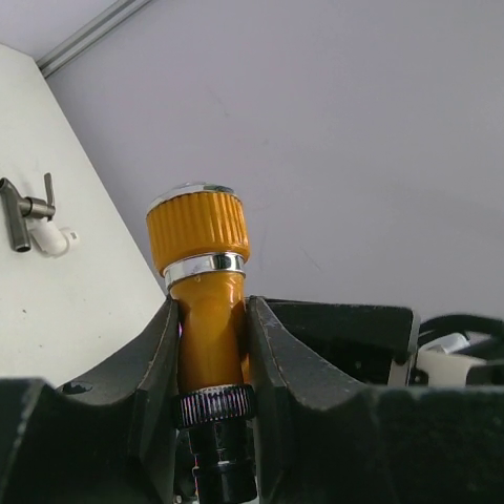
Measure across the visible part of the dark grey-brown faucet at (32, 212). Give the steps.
Actual span: about 6.9 cm
Edges: (6, 216), (55, 209)
Apparent span = sqrt((55 - 6)^2 + (216 - 209)^2) = 49 px
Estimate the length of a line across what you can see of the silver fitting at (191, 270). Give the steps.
Actual span: about 2.9 cm
Edges: (163, 276), (244, 260)
Apparent span = sqrt((244 - 163)^2 + (276 - 260)^2) = 83 px
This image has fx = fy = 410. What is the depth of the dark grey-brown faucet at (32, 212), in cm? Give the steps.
Depth = focal length * actual span / apparent span = 410 * 6.9 / 49 = 57.7 cm
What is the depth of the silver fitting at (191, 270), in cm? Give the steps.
Depth = focal length * actual span / apparent span = 410 * 2.9 / 83 = 14.3 cm
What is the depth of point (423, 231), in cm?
79.4
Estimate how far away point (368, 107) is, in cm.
77.3
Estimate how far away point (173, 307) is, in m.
0.132
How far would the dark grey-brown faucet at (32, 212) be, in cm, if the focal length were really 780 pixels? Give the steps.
Depth = focal length * actual span / apparent span = 780 * 6.9 / 49 = 109.8 cm
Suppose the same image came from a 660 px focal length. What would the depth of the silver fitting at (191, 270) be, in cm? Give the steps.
Depth = focal length * actual span / apparent span = 660 * 2.9 / 83 = 23.1 cm
